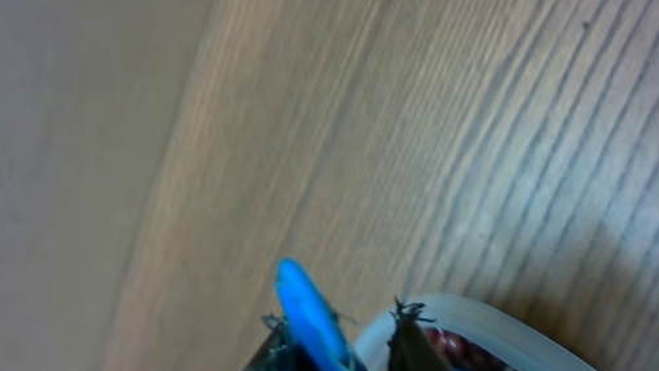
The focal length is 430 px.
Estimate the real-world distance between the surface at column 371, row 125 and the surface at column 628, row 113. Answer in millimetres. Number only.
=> 129
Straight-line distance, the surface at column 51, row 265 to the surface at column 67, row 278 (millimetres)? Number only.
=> 21
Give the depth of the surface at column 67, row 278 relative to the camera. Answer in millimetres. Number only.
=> 380
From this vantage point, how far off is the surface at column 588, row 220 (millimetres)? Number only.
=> 176
